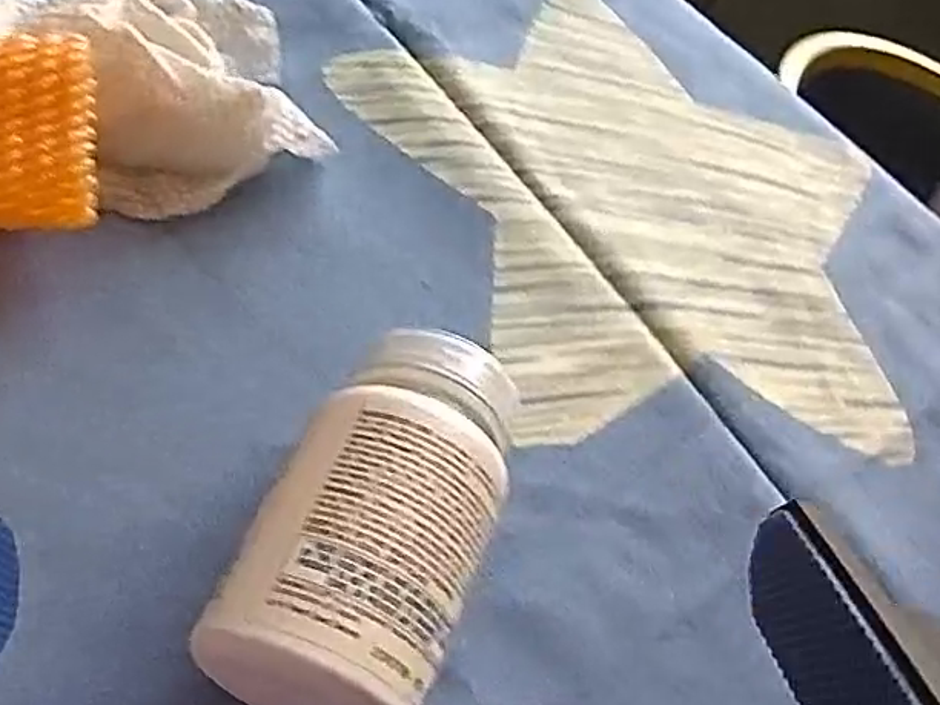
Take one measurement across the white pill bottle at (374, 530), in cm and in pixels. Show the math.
Actual span ≈ 4.4 cm
Edge pixels: (275, 481), (474, 580)
Span in the image = sqrt((474 - 275)^2 + (580 - 481)^2) = 222 px
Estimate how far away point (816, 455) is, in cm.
25.6
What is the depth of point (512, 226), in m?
0.289
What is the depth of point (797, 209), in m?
0.324
